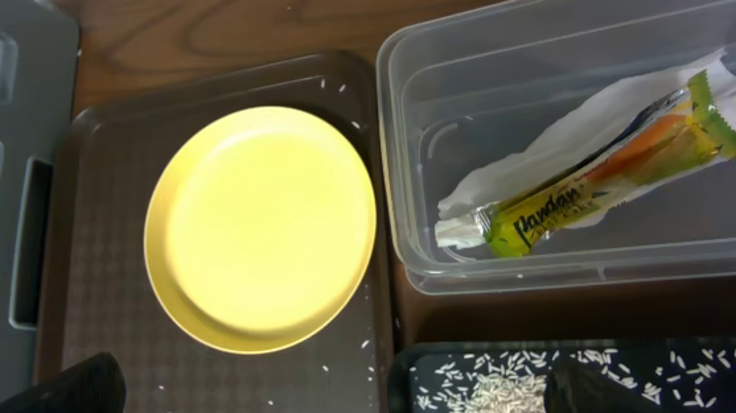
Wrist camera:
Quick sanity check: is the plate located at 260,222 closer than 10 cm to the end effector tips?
no
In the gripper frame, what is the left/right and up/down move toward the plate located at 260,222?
5.4 cm to the left and 5.8 cm down
